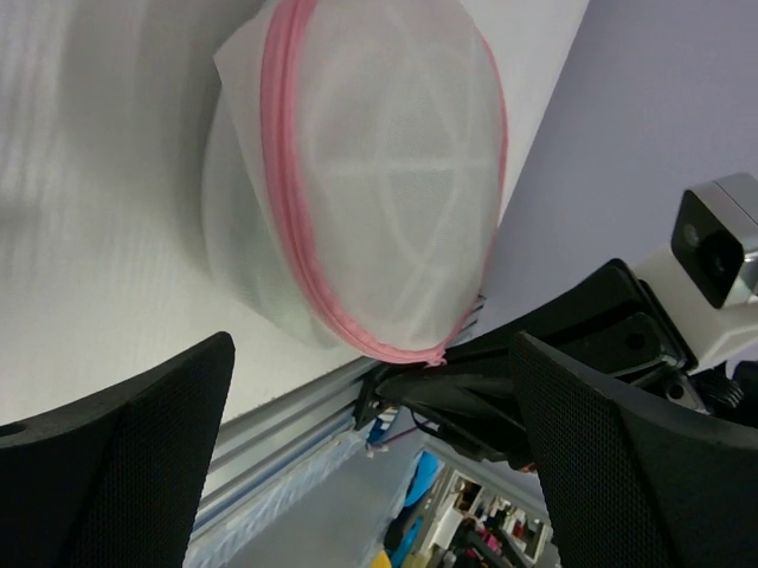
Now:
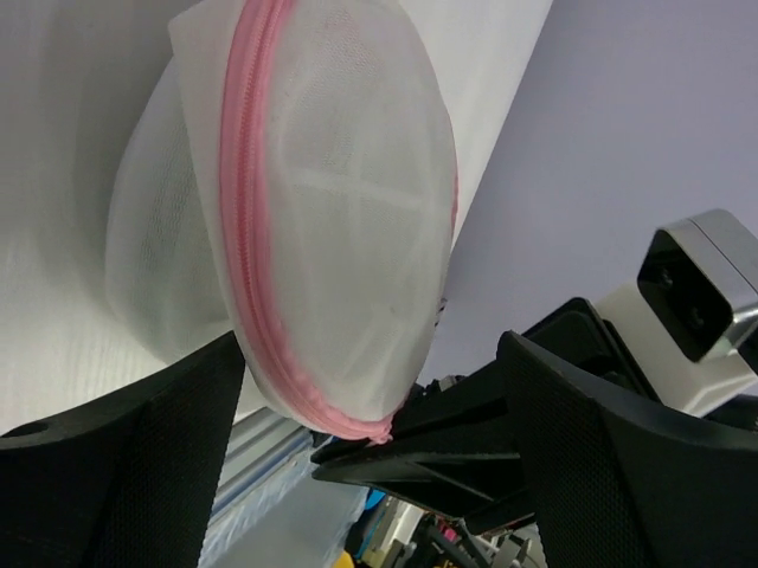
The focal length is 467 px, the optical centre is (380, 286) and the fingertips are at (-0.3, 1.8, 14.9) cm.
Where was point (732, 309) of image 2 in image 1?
[744, 250]
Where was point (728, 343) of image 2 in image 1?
[747, 289]
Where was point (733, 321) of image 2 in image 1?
[745, 260]
